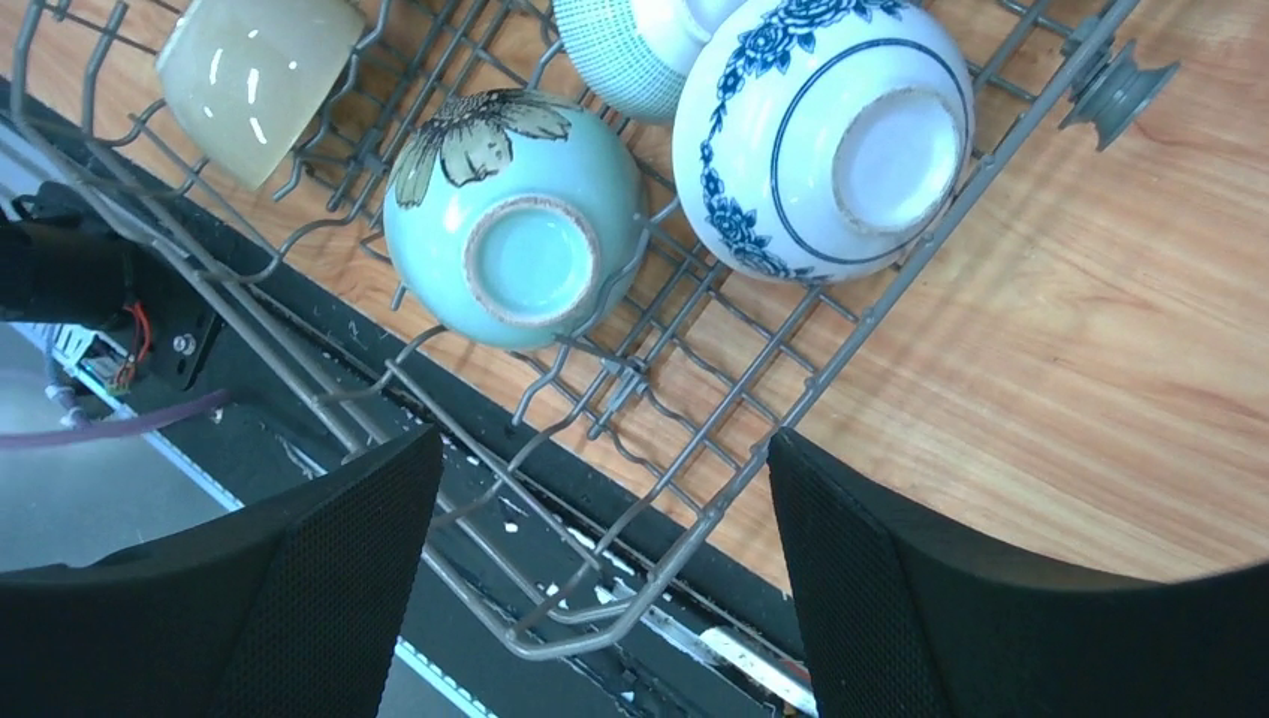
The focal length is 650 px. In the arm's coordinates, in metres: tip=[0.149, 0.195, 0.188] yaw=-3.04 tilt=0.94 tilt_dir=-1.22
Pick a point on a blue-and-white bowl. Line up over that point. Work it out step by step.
Blue-and-white bowl: at (826, 108)
Spot straight below the gripper: (730, 408)
Offset right in the image ~ 0.049 m
Offset up in the image ~ 0.100 m
Image right, in the arm's axes = (cos(yaw), sin(yaw)) = (cos(-3.04), sin(-3.04)) = (-0.995, -0.101)
Image up, in the arm's axes = (-sin(yaw), cos(yaw)) = (0.101, -0.995)
Move = offset right * image right + offset up * image up = 0.049 * (-0.995, -0.101) + 0.100 * (0.101, -0.995) = (-0.039, -0.104) m
Goal = tip + move = (0.149, 0.195) + (-0.039, -0.104) = (0.110, 0.091) m
Distance to move = sqrt((-0.039)**2 + (-0.104)**2) = 0.111 m
Already lined up (within 0.02 m)? 0.111 >= 0.02, so no
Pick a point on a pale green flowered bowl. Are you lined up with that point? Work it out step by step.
Pale green flowered bowl: at (514, 205)
Spot straight below the gripper: (730, 408)
Offset right in the image ~ -0.060 m
Offset up in the image ~ 0.078 m
Image right, in the arm's axes = (cos(yaw), sin(yaw)) = (cos(-3.04), sin(-3.04)) = (-0.995, -0.101)
Image up, in the arm's axes = (-sin(yaw), cos(yaw)) = (0.101, -0.995)
Move = offset right * image right + offset up * image up = -0.060 * (-0.995, -0.101) + 0.078 * (0.101, -0.995) = (0.068, -0.072) m
Goal = tip + move = (0.149, 0.195) + (0.068, -0.072) = (0.217, 0.123) m
Distance to move = sqrt(0.068**2 + (-0.072)**2) = 0.099 m
Lined up (within 0.02 m)? 0.099 >= 0.02, so no
